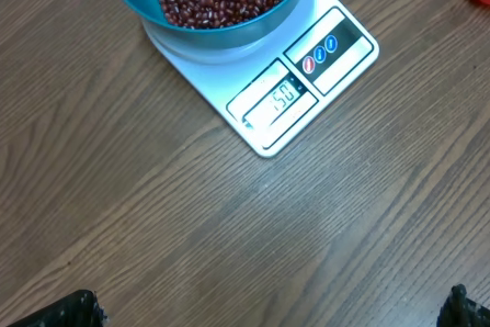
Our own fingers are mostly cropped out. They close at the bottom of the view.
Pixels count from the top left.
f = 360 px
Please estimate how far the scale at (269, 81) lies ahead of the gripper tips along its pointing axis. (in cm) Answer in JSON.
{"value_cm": 26.4}

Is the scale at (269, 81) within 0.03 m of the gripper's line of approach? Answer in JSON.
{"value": true}

